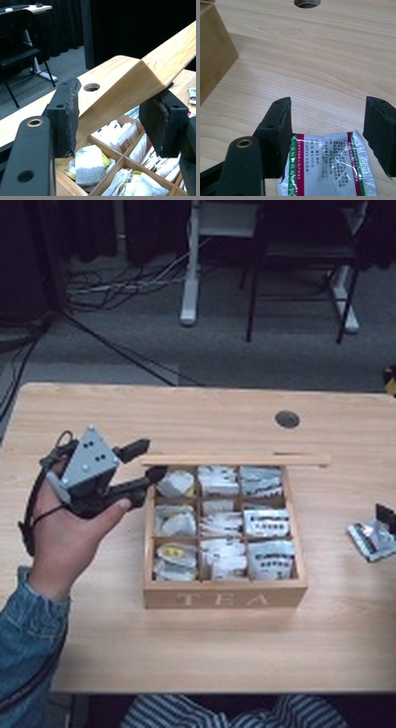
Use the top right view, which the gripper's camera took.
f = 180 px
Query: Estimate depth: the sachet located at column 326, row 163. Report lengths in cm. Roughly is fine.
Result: roughly 15 centimeters
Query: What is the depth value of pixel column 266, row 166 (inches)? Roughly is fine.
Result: roughly 3 inches
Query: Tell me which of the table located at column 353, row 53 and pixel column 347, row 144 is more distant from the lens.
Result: the table located at column 353, row 53
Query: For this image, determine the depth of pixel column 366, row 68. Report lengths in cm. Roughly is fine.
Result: roughly 22 centimeters
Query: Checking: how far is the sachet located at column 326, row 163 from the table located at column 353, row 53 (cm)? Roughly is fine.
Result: roughly 16 centimeters
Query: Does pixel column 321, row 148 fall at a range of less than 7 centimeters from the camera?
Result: nope
